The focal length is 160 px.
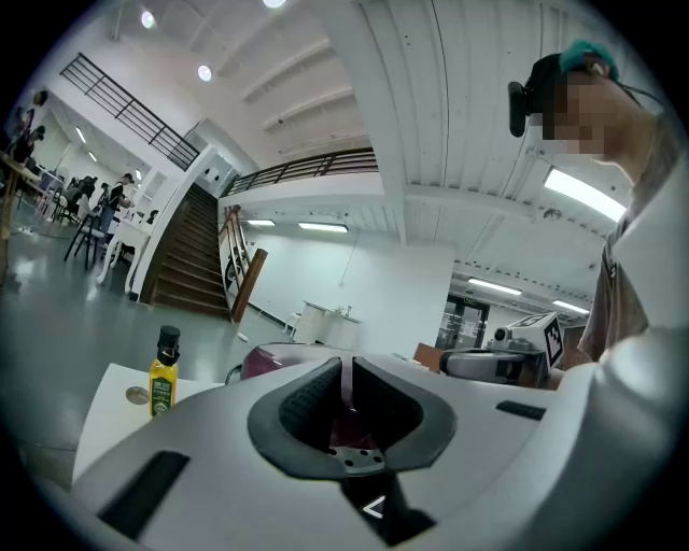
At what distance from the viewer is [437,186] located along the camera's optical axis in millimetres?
1711

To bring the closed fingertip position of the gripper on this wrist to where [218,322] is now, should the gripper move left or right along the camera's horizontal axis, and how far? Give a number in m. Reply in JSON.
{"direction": "left", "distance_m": 1.843}

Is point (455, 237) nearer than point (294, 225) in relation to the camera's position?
Yes

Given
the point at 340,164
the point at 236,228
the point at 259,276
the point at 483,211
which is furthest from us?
the point at 259,276

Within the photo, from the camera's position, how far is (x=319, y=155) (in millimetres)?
3096

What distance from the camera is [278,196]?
9.364 feet

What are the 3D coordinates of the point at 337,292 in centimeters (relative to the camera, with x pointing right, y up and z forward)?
(-12.1, -27.5, 321.0)

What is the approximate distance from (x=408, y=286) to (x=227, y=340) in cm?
283.8

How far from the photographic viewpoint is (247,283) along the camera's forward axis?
2.375m

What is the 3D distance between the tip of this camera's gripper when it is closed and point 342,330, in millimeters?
2628

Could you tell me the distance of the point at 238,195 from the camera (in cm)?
374.4

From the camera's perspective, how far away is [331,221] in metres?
3.567

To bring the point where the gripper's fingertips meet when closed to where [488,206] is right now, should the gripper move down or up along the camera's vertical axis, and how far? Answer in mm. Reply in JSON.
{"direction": "up", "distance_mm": 896}

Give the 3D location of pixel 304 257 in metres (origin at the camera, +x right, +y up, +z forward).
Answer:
(-0.937, 0.491, 3.784)

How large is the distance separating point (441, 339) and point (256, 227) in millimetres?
7026

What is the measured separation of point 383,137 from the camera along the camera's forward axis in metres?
1.184

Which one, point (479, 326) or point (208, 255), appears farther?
point (479, 326)

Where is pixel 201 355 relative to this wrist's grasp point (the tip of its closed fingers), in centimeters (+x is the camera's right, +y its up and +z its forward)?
(-128.5, -64.5, 99.8)

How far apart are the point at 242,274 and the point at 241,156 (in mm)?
5702

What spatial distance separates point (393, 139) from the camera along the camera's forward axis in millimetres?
1191

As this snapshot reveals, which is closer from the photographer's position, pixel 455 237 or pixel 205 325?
pixel 205 325

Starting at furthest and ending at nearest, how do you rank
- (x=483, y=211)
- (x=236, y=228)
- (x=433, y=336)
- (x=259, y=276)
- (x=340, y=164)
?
(x=259, y=276) → (x=236, y=228) → (x=340, y=164) → (x=433, y=336) → (x=483, y=211)

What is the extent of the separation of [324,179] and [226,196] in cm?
408.2

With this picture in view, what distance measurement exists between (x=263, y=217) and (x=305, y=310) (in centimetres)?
332.2

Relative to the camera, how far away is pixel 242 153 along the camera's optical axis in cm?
481.9

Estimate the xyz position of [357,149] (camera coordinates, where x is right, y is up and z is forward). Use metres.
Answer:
(0.285, 2.578, 2.730)

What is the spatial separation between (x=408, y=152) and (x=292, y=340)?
10.631ft
